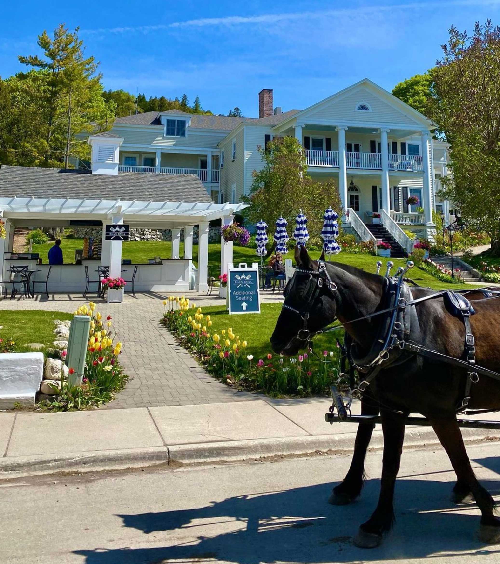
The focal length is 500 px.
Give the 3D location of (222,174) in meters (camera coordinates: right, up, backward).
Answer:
(-2.18, 8.45, -39.22)

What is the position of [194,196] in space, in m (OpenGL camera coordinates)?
(-2.42, 3.71, -21.75)

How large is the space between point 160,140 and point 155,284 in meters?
20.0

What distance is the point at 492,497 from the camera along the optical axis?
13.6 feet

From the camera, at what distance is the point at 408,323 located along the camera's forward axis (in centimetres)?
357

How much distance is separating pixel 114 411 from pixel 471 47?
12575 mm

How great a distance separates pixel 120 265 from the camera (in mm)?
18062

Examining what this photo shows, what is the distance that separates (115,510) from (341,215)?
27.3 m

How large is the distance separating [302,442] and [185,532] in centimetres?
219

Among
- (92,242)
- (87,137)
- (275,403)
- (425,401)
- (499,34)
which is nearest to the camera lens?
(425,401)

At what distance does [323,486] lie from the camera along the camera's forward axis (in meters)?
4.50

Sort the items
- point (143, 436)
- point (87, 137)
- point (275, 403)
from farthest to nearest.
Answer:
1. point (87, 137)
2. point (275, 403)
3. point (143, 436)

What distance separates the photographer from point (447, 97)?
13328 millimetres

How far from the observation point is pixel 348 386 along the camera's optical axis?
26.0 ft

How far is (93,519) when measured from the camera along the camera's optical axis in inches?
151

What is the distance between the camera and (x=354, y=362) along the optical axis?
3.65m

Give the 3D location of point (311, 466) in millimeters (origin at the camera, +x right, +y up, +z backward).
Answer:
(622, -1863, -5055)

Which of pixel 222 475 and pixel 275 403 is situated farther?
pixel 275 403

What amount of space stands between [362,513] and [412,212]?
36044 mm

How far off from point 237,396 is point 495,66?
35.3 ft

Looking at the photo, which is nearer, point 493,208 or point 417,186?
point 493,208

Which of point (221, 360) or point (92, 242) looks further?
point (92, 242)

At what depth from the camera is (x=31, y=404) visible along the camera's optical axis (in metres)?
6.76
